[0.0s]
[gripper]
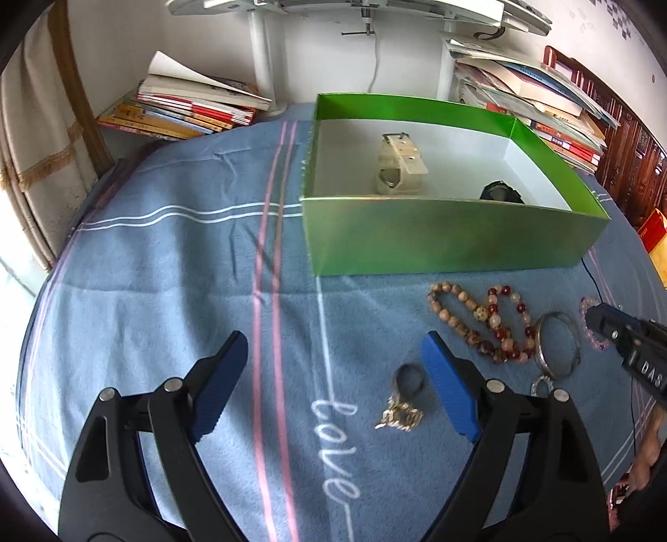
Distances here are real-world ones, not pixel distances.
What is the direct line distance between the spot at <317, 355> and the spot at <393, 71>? My estimate is 54.8 cm.
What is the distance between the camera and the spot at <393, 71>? The spot at <393, 71> sits about 41.5 cm away.
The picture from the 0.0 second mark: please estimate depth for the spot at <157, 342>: Roughly 15.6 cm from the viewpoint.
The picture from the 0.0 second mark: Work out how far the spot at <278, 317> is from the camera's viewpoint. It's 17.0 cm away.
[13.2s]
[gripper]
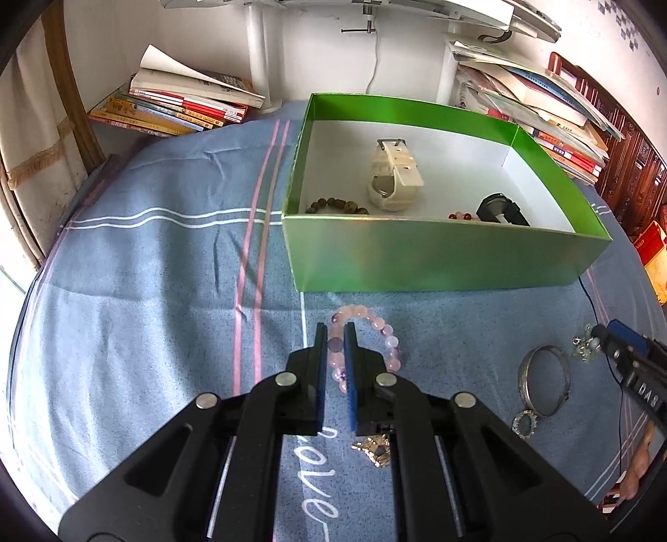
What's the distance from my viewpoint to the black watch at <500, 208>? 20.6 cm or so.
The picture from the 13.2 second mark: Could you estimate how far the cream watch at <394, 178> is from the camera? 19.0 cm.
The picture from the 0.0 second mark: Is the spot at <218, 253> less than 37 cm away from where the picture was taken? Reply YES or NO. YES
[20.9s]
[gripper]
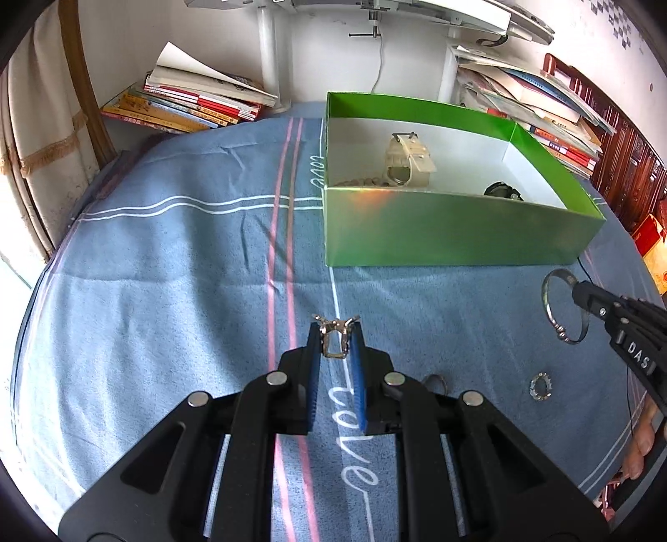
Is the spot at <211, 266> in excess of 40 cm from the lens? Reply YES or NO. NO
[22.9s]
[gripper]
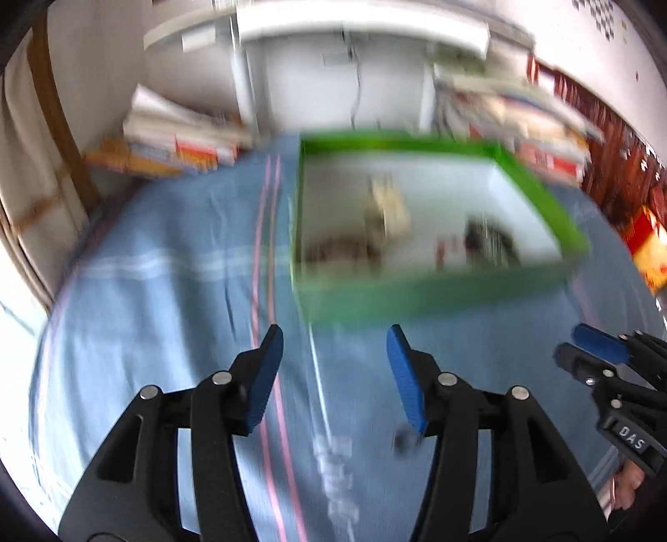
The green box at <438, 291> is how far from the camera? About 16.3 cm.
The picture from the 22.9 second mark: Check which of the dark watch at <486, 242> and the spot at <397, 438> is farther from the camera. My answer is the dark watch at <486, 242>.
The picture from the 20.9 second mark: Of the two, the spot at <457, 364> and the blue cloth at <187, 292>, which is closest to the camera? The spot at <457, 364> is closer.
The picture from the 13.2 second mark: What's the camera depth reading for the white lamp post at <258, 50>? Depth: 30.0 cm.
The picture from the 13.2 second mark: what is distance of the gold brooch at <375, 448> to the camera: About 11.4 cm from the camera.
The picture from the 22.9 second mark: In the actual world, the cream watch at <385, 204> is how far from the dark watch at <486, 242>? 11.6 cm or so.
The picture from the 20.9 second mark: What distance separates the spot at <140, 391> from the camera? The spot at <140, 391> sits about 12.7 cm away.
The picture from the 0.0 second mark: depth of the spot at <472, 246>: Depth: 15.8 cm.
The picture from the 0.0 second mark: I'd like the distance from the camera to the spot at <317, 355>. About 15.5 cm from the camera.
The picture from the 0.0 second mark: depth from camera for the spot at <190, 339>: Its depth is about 15.7 cm.
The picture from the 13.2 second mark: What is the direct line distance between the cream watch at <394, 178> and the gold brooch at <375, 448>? The distance is about 18.8 cm.
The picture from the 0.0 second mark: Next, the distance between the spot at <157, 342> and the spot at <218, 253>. It's about 9.2 cm.
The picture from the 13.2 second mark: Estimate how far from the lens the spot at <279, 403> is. Somewhere near 6.8 cm.
